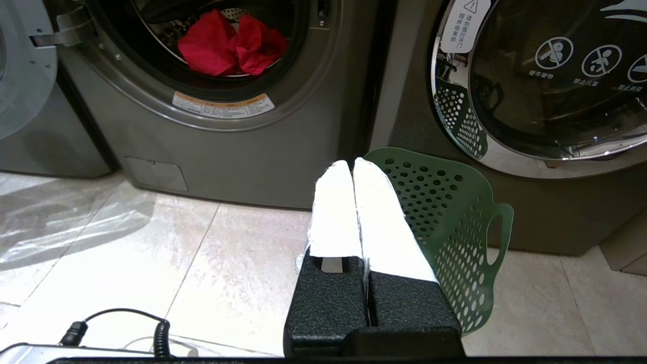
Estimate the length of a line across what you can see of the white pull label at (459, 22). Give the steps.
Real size: about 5.2 cm
Edge pixels: (448, 18), (478, 30)
Apparent size = sqrt((478 - 448)^2 + (30 - 18)^2) = 32 px
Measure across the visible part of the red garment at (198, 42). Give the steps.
Real size: about 11.7 cm
Edge pixels: (178, 43), (228, 42)
Apparent size = sqrt((228 - 178)^2 + (43 - 42)^2) = 50 px
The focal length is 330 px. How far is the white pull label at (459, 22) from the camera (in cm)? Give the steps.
Depth = focal length * real size / apparent size = 330 * 5.2 / 32 = 53.6 cm
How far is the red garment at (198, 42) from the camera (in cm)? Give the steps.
Depth = focal length * real size / apparent size = 330 * 11.7 / 50 = 77.2 cm
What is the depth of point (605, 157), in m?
0.640
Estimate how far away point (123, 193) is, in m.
1.011
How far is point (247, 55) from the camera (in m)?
0.772
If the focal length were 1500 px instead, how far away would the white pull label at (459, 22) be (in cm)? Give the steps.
Depth = focal length * real size / apparent size = 1500 * 5.2 / 32 = 243.8 cm
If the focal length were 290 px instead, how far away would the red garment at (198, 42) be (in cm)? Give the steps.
Depth = focal length * real size / apparent size = 290 * 11.7 / 50 = 67.9 cm
